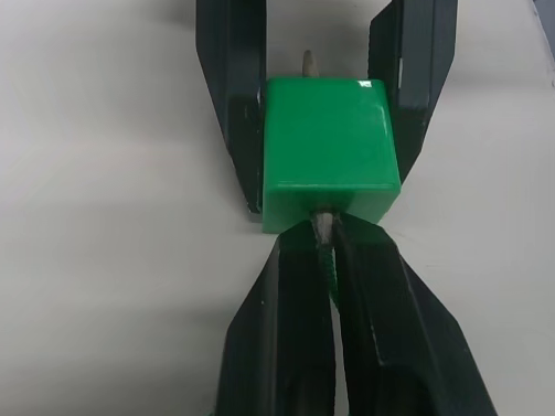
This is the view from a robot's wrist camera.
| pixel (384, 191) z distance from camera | 3.6 in |
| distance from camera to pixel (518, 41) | 5.7 in |
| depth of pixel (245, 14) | 3.7 in |
